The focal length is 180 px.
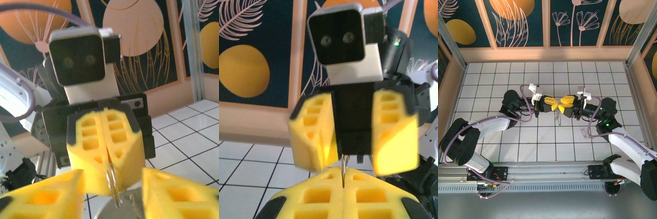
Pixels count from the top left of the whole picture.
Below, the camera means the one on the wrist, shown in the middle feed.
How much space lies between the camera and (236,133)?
715 millimetres

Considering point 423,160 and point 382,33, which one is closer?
point 382,33

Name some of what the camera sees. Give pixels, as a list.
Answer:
- thin metal keyring (343, 171)

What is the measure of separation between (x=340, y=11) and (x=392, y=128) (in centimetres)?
9.4

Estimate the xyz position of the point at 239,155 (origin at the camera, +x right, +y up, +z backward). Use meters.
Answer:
(-0.268, -0.140, -0.565)

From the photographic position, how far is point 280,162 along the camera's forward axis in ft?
1.829

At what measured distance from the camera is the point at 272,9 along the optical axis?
1.907ft

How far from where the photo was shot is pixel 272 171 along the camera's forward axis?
0.517m

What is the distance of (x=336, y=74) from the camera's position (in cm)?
16.7

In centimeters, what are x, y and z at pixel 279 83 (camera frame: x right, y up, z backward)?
(-17.3, 9.3, -65.9)

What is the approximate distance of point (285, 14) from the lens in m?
0.586

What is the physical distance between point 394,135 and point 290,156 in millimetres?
543

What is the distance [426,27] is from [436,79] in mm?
426

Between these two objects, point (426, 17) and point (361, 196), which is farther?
point (426, 17)

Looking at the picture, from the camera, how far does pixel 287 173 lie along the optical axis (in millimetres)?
514

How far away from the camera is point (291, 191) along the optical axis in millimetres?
69

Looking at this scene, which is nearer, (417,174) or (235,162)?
(417,174)

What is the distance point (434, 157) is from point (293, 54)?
1.689 ft
